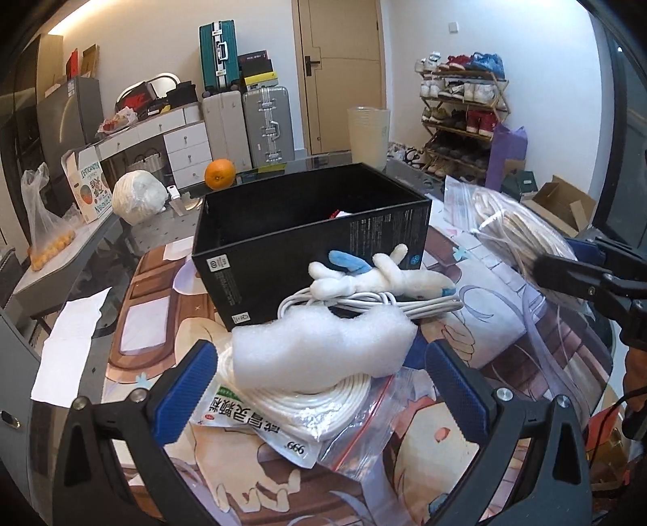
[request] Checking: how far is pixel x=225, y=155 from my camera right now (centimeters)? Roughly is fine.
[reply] Depth: 167 centimeters.
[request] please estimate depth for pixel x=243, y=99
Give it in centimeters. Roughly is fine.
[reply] Pixel x=243, y=99 sits about 146 centimeters away.
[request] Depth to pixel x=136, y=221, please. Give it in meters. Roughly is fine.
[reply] The depth is 0.37 meters.
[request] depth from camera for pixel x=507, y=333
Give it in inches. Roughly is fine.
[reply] 6 inches or so.
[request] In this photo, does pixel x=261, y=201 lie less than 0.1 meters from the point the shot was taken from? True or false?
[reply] false
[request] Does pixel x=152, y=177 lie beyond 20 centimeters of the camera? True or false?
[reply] true
